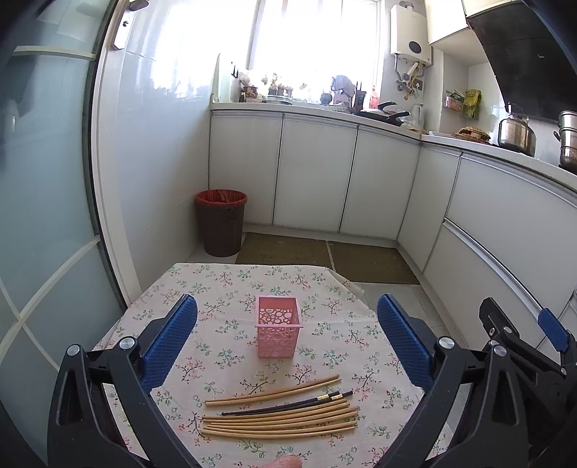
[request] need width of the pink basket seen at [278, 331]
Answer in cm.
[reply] It's about 7.5 centimeters across.
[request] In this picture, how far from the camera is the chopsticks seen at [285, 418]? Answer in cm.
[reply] Somewhere near 26.0 centimeters.
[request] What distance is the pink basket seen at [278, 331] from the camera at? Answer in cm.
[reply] Somewhere near 33.6 centimeters.
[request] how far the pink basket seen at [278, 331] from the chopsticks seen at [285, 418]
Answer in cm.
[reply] Looks like 15.1 centimeters.
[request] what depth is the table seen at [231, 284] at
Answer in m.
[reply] Somewhere near 0.543 meters.
